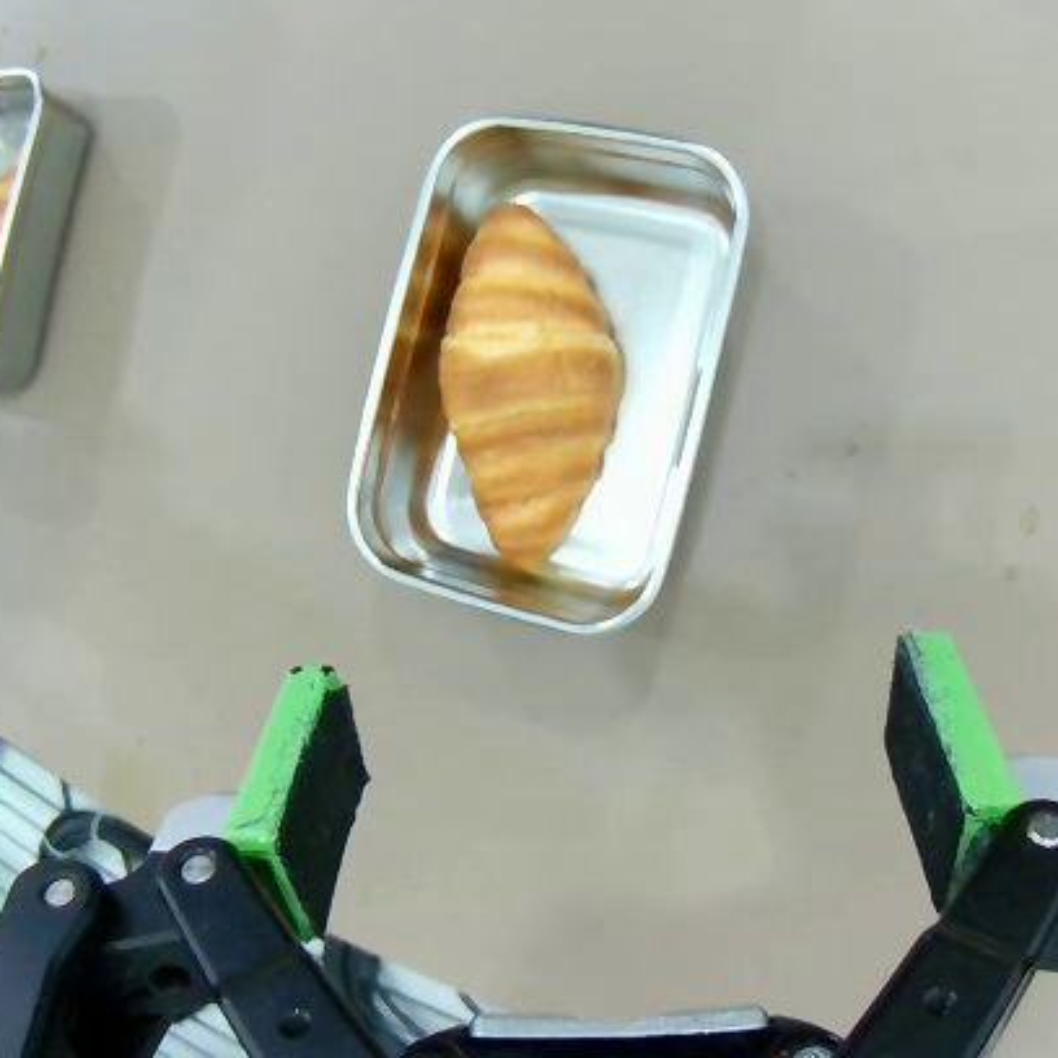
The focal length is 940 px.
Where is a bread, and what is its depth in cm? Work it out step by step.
Pixel: (532, 359)
Edges: (490, 535), (563, 241)
Size in the image = sqrt((563 - 490)^2 + (535 - 241)^2) = 303 px
Physical size ≈ 12.1 cm
Depth = focal length * physical size / size in the image = 940 * 12.1 / 303 = 37.5 cm
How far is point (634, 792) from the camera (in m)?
0.382
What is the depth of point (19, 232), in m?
0.427
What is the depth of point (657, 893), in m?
0.377
